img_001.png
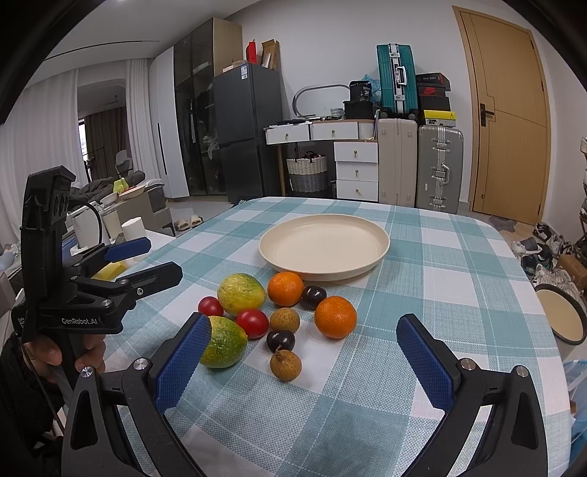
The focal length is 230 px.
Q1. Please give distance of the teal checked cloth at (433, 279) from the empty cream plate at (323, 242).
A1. 193 mm

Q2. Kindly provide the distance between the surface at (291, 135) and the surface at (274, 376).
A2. 2036 mm

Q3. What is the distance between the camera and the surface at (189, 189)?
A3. 2852 mm

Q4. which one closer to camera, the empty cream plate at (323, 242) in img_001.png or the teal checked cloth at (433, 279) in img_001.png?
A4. the teal checked cloth

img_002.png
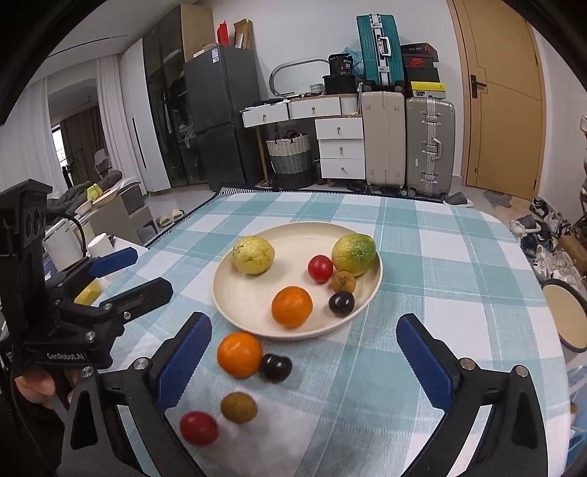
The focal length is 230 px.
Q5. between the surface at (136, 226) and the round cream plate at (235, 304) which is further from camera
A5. the surface at (136, 226)

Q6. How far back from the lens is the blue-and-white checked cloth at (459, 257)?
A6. 277 mm

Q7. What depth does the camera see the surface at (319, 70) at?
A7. 1527 mm

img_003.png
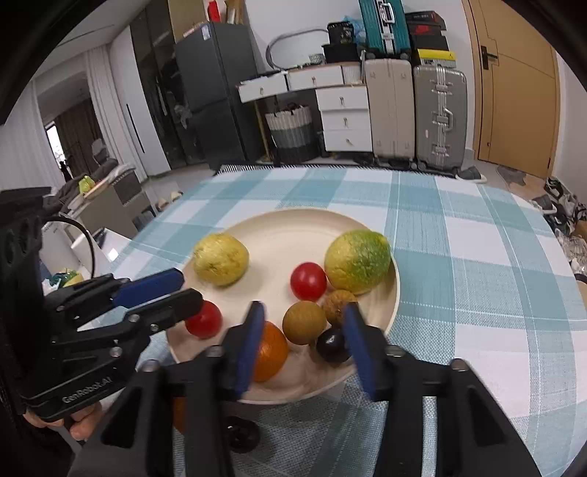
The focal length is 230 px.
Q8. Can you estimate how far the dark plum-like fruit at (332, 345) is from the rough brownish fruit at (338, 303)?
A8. 32 mm

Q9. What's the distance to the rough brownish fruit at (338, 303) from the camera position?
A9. 156 mm

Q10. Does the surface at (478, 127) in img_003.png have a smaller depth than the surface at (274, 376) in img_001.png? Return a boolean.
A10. false

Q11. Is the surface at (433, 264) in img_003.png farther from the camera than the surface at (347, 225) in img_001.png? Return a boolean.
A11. false

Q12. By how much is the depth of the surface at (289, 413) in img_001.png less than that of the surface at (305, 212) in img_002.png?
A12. 303 mm

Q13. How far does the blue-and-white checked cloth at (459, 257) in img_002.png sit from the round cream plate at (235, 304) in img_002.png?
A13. 317 mm

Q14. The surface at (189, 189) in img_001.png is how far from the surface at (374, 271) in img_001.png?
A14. 3236 mm

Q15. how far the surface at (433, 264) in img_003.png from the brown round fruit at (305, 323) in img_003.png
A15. 143 mm

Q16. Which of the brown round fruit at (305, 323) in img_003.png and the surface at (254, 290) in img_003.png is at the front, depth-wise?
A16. the brown round fruit at (305, 323) in img_003.png

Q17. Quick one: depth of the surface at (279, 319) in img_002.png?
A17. 210 mm

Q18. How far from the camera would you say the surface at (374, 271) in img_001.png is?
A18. 311 mm

